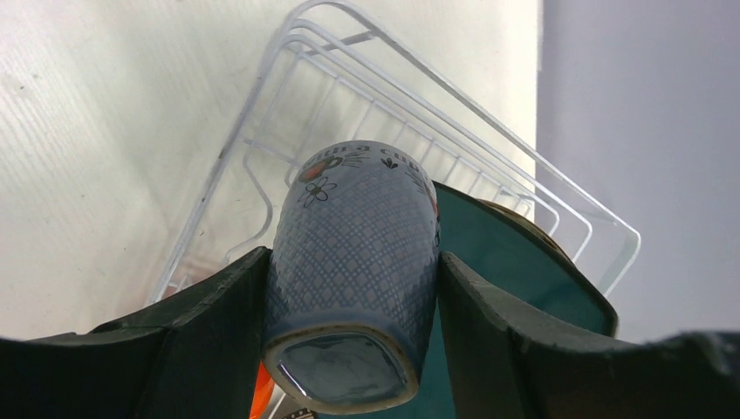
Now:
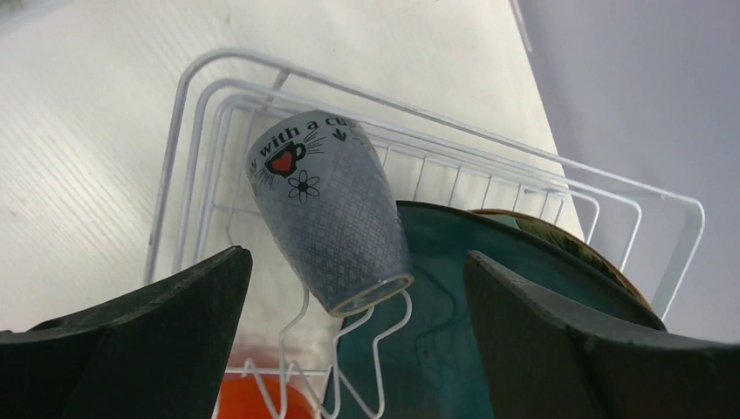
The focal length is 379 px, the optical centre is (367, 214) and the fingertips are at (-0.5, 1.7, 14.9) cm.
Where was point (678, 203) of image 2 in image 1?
[624, 231]
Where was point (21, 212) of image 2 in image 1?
[30, 88]
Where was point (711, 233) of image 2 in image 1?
[640, 260]
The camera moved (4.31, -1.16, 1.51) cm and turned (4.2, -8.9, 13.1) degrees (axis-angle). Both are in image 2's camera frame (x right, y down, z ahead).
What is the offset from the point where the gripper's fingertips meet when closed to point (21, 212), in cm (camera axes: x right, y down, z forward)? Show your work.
In image 1: (30, 88)
Lens distortion: small
Without the rotation = (30, 88) rotated by (-4.2, 8.9, -13.1) degrees = (113, 193)
Disparity in x = 113 - 21 = 92 px
Pixels from centre = 113 - 367 = -254 px
Depth = (focal length × move right - pixels from centre × move ahead) / disparity = (379 × 4.31 - (-254) × 1.51) / 92 = (1633.49 - (-383.54)) / 92 = 2017.03 / 92 = 21.9 cm
Right of the camera ≈ -20.4 cm
Down from the camera ≈ -0.1 cm
Offset = (right, down, depth) - fingertips = (-20.4, -0.1, 21.9) - (-0.5, 1.7, 14.9) = (-19.9, -1.8, 7.0) cm
Would closing now pinch that exact spot? no
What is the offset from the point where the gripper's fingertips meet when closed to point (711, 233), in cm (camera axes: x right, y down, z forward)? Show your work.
In image 1: (640, 260)
Lens distortion: small
Without the rotation = (640, 260) rotated by (-4.2, 8.9, -13.1) degrees = (751, 217)
Disparity in x = 751 - 711 = 40 px
Pixels from centre = 751 - 367 = 384 px
Depth = (focal length × move right - pixels from centre × move ahead) / disparity = (379 × 4.31 - 384 × 1.51) / 40 = (1633.49 - 579.84) / 40 = 1053.65 / 40 = 26.3 cm
Right of the camera ≈ 24.3 cm
Down from the camera ≈ 1.3 cm
Offset = (right, down, depth) - fingertips = (24.3, 1.3, 26.3) - (-0.5, 1.7, 14.9) = (24.8, -0.4, 11.4) cm
Would closing now pinch that exact spot? no
